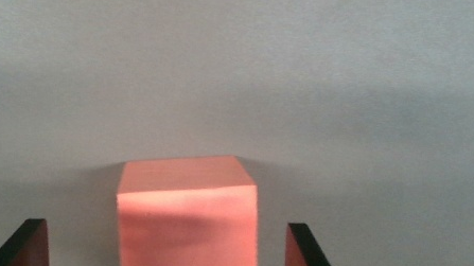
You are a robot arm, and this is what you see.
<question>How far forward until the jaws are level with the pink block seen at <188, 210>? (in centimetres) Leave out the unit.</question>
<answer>1.4</answer>
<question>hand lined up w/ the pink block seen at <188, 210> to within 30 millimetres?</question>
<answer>yes</answer>
